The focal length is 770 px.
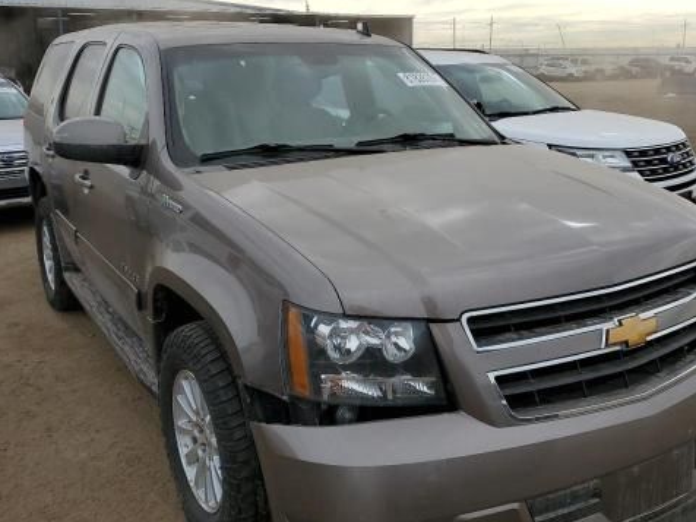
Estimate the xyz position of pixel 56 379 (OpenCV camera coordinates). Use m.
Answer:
(-1.69, 0.69, 4.46)

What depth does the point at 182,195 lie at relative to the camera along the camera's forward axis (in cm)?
283

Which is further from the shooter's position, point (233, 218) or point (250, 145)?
point (250, 145)

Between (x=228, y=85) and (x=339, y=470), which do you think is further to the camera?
(x=228, y=85)

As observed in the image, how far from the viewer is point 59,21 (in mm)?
24864

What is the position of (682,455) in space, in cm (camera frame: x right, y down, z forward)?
(97, 56, 223)

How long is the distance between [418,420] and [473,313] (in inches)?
12.4

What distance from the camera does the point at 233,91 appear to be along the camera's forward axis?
333 centimetres

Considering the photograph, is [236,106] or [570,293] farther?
[236,106]

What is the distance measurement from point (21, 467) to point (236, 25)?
2.39 m

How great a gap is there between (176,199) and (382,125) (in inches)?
44.2

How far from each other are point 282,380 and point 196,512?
991mm

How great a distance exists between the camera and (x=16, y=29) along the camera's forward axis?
2701 cm

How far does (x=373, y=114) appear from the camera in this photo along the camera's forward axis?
11.8 ft

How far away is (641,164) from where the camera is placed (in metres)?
6.41

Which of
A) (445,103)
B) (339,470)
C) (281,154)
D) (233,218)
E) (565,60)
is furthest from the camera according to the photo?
(565,60)

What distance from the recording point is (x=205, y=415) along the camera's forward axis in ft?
8.80

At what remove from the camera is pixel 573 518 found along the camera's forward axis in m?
2.08

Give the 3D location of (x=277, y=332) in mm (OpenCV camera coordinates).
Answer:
(-197, 199, 2135)

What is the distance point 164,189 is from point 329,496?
59.5 inches

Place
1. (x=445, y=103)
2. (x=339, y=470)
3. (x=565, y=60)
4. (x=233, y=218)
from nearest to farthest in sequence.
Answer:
(x=339, y=470)
(x=233, y=218)
(x=445, y=103)
(x=565, y=60)

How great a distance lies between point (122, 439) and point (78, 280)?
4.71 ft

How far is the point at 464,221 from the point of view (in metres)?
2.39
